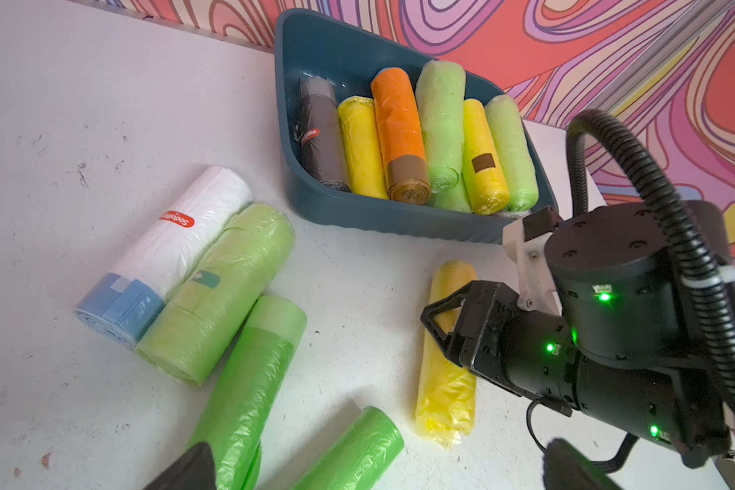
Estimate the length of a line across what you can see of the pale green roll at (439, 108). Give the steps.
Actual size ≈ 15.6 cm
Endpoints: (437, 192), (441, 61)
Size in pixels = √((441 − 437)² + (192 − 61)²) = 131 px
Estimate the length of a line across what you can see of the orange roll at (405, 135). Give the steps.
Actual size ≈ 4.5 cm
Endpoints: (379, 140), (421, 133)
Size in pixels = √((421 − 379)² + (140 − 133)²) = 43 px
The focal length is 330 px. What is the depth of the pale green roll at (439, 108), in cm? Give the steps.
Depth = focal length × actual size / size in pixels = 330 × 15.6 / 131 = 39.3 cm
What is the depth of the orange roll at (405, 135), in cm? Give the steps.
Depth = focal length × actual size / size in pixels = 330 × 4.5 / 43 = 34.5 cm
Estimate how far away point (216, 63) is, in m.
0.39
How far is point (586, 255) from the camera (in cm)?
16.7
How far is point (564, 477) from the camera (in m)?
0.08
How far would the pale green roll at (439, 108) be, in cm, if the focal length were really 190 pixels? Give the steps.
Depth = focal length × actual size / size in pixels = 190 × 15.6 / 131 = 22.6 cm
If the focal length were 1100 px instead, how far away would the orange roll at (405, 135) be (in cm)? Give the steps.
Depth = focal length × actual size / size in pixels = 1100 × 4.5 / 43 = 115.1 cm
